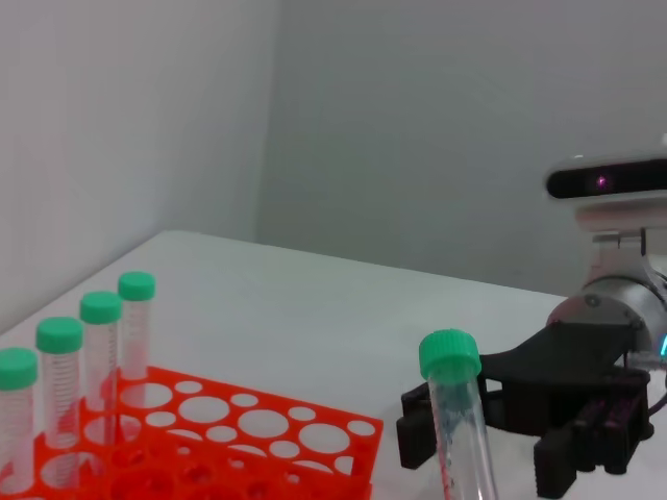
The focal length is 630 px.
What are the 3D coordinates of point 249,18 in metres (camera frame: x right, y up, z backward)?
(-0.115, 0.351, -0.955)

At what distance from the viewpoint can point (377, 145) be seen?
106.0cm

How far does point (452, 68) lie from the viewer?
1001 millimetres

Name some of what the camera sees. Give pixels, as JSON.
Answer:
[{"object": "tube", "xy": [459, 427]}]

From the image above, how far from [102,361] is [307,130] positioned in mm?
752

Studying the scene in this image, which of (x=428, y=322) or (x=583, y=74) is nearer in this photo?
(x=428, y=322)

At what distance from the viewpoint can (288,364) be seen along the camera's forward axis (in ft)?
1.862

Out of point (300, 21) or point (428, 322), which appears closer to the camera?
point (428, 322)

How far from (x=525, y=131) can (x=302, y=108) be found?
1.191 feet

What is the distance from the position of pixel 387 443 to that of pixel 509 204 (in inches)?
25.77

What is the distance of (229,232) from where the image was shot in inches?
41.38

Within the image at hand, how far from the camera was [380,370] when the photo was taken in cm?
57.7

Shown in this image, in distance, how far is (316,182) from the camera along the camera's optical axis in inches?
43.36

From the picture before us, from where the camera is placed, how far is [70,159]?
624 mm

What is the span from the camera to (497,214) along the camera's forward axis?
41.27 inches

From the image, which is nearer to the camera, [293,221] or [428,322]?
[428,322]

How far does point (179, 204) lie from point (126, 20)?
0.262 metres

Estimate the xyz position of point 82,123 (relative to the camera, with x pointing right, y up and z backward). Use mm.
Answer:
(-240, 128, -630)
